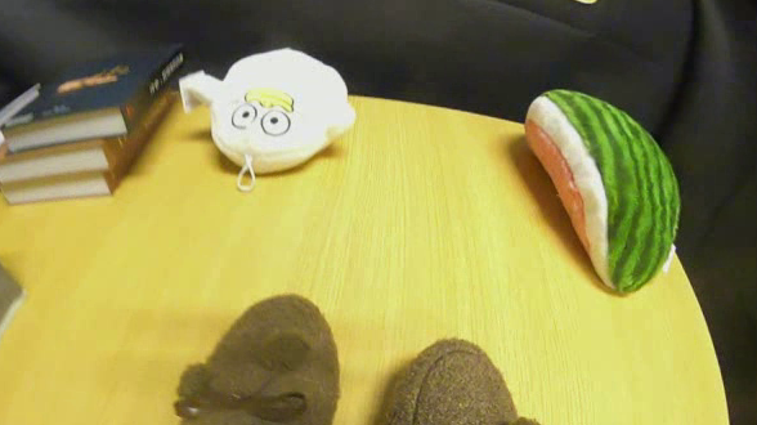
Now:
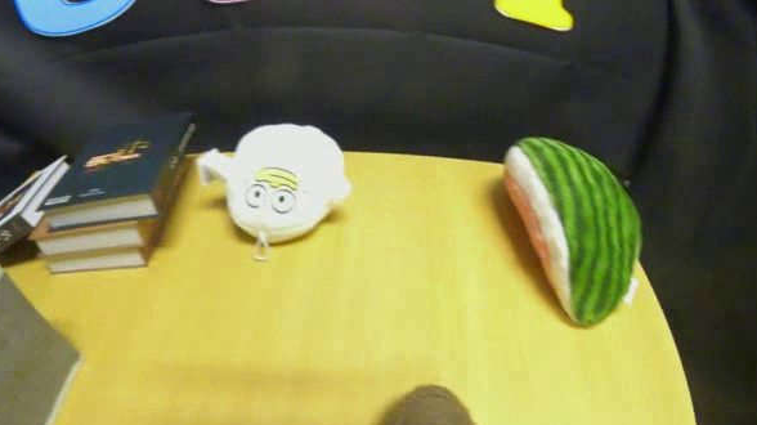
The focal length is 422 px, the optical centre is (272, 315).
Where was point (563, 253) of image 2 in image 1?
[601, 204]
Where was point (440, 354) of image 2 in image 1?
[457, 310]
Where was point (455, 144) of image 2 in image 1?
[468, 100]
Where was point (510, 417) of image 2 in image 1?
[542, 390]
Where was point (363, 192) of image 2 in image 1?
[366, 130]
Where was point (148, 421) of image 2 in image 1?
[90, 374]
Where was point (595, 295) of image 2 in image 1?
[636, 256]
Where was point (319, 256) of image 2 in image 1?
[314, 192]
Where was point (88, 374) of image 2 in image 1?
[28, 313]
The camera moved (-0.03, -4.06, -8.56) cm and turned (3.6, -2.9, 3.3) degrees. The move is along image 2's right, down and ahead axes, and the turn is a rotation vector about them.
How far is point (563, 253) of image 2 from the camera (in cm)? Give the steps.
Match in image 1: (601, 204)
Lens distortion: too large to triangulate
Depth ≈ 37.0 cm
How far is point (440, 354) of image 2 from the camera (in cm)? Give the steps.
Match in image 1: (457, 310)
Lens distortion: too large to triangulate
Depth ≈ 39.4 cm
